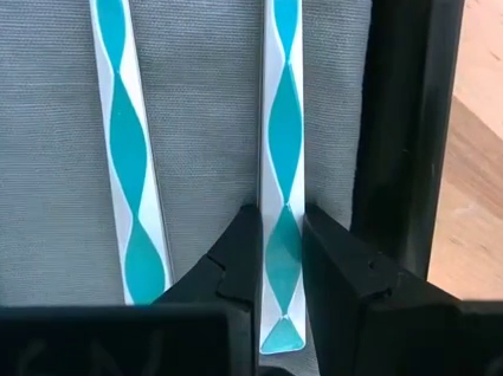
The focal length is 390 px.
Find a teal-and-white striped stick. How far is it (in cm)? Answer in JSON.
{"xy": [142, 247], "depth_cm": 10.7}
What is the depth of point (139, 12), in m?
0.09
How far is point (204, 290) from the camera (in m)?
0.06
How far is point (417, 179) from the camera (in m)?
0.10
